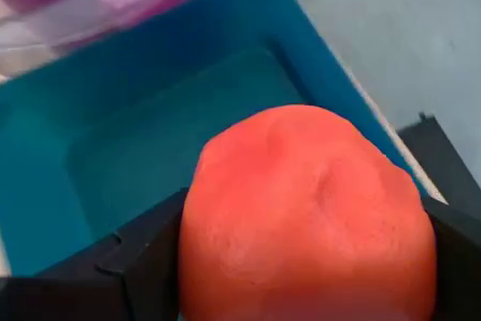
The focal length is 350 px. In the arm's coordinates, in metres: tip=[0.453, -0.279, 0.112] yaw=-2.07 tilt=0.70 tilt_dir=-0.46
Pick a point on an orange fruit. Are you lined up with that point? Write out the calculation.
Orange fruit: pixel (307, 241)
Spot straight below the gripper: (297, 201)
Offset right in the picture ≈ -0.001 m
Offset up in the picture ≈ -0.014 m
Picture right, in the arm's axes = (cos(yaw), sin(yaw)) = (cos(-2.07), sin(-2.07)) = (-0.479, -0.878)
Picture up, in the arm's axes = (-sin(yaw), cos(yaw)) = (0.878, -0.479)
Move = offset right · picture right + offset up · picture up = -0.001 · (-0.479, -0.878) + (-0.014) · (0.878, -0.479) = (-0.012, 0.008) m
New position = tip + move = (0.453, -0.279) + (-0.012, 0.008) = (0.441, -0.271) m
Distance to move = √((-0.012)² + 0.008²) = 0.014 m
Lined up (within 0.02 m)? 0.014 < 0.02, so yes
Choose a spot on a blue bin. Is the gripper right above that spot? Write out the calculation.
Blue bin: pixel (92, 129)
Spot straight below the gripper: (297, 201)
Offset right in the picture ≈ -0.135 m
Offset up in the picture ≈ 0.070 m
Picture right, in the arm's axes = (cos(yaw), sin(yaw)) = (cos(-2.07), sin(-2.07)) = (-0.479, -0.878)
Picture up, in the arm's axes = (-sin(yaw), cos(yaw)) = (0.878, -0.479)
Move = offset right · picture right + offset up · picture up = -0.135 · (-0.479, -0.878) + 0.070 · (0.878, -0.479) = (0.126, 0.085) m
New position = tip + move = (0.453, -0.279) + (0.126, 0.085) = (0.579, -0.194) m
Distance to move = √(0.126² + 0.085²) = 0.152 m
Lined up (within 0.02 m)? 0.152 ≥ 0.02, so no
